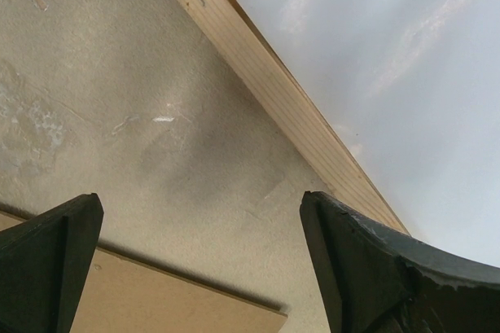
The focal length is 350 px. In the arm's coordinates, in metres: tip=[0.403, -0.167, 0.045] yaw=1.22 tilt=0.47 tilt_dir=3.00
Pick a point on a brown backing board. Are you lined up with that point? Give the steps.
Brown backing board: pixel (138, 300)
Spot straight below the gripper: (211, 171)
Gap right in the picture ≈ -0.043 m
Gap up in the picture ≈ -0.085 m
Picture right, in the arm's axes = (cos(yaw), sin(yaw)) = (cos(1.22), sin(1.22)) = (0.344, 0.939)
Picture up, in the arm's axes = (-sin(yaw), cos(yaw)) = (-0.939, 0.344)
Move = gap right × picture right + gap up × picture up = -0.043 × (0.344, 0.939) + (-0.085) × (-0.939, 0.344) = (0.065, -0.070) m
Goal = tip + move = (0.403, -0.167) + (0.065, -0.070) = (0.468, -0.237) m
Distance to move = √(0.065² + (-0.070)²) = 0.096 m
Lined up (within 0.02 m)? 0.096 ≥ 0.02, so no
